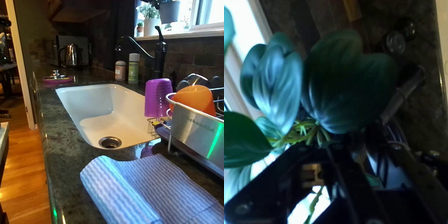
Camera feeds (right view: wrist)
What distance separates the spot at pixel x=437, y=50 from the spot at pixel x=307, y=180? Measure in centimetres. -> 43.2
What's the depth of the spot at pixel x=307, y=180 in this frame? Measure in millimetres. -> 117
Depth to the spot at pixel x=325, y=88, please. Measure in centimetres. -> 13.4
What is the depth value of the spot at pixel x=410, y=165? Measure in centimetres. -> 10.5
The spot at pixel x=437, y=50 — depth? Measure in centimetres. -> 46.1
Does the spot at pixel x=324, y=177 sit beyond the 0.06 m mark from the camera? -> Yes.
